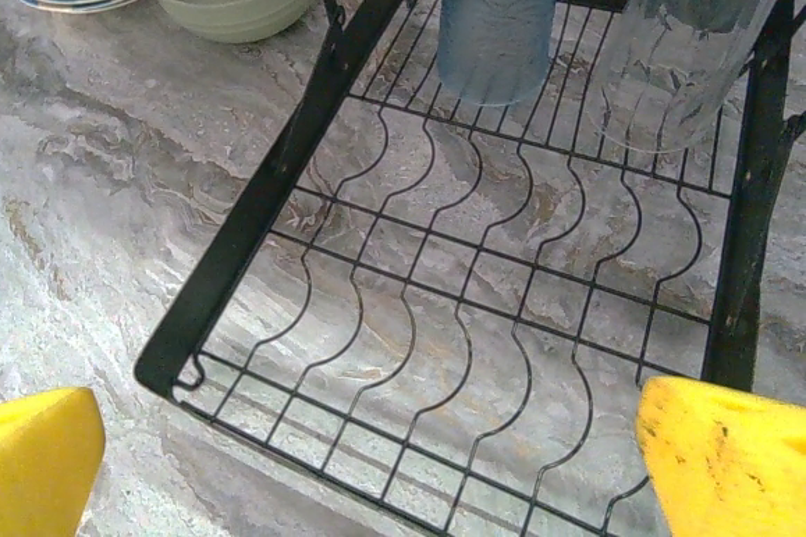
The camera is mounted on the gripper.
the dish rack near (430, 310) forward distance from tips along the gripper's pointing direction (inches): 8.8
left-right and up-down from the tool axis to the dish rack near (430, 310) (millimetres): right: 45 / down: 144
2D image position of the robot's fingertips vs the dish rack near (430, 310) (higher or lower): lower
